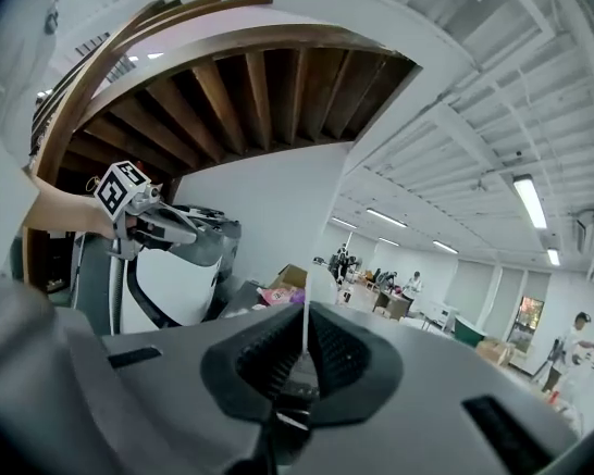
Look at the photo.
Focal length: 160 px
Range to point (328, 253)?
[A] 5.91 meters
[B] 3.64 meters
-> A
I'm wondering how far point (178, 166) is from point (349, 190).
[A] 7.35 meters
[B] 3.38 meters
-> B
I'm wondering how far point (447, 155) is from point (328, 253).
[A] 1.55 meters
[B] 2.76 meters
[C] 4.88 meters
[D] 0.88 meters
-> C
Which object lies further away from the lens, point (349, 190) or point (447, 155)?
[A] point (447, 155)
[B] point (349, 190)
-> B
